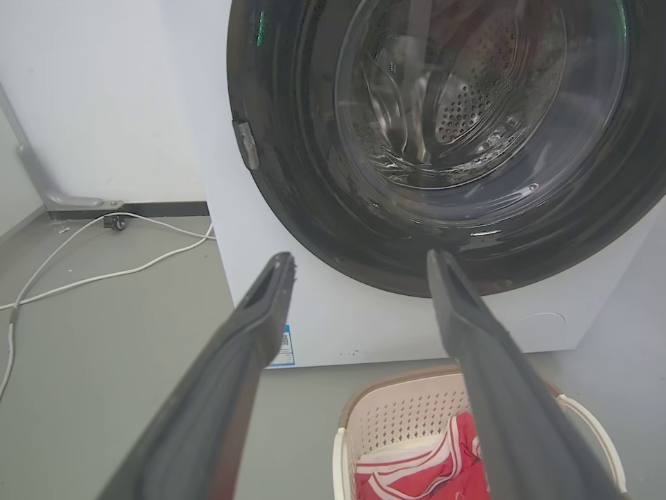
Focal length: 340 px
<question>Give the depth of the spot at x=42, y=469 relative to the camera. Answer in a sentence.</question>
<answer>From where the picture was taken, the spot at x=42, y=469 is about 55.1 cm away.</answer>
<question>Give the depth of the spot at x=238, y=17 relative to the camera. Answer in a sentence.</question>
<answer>From where the picture was taken, the spot at x=238, y=17 is about 28.0 cm away.</answer>
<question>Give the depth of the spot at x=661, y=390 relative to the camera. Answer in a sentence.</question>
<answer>From where the picture was taken, the spot at x=661, y=390 is about 55.4 cm away.</answer>
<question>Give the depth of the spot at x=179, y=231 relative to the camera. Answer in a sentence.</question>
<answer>From where the picture was taken, the spot at x=179, y=231 is about 108.0 cm away.</answer>
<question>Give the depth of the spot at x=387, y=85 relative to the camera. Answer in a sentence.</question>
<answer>From where the picture was taken, the spot at x=387, y=85 is about 38.0 cm away.</answer>
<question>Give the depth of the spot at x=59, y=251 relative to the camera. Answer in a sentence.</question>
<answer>From where the picture was taken, the spot at x=59, y=251 is about 102.4 cm away.</answer>
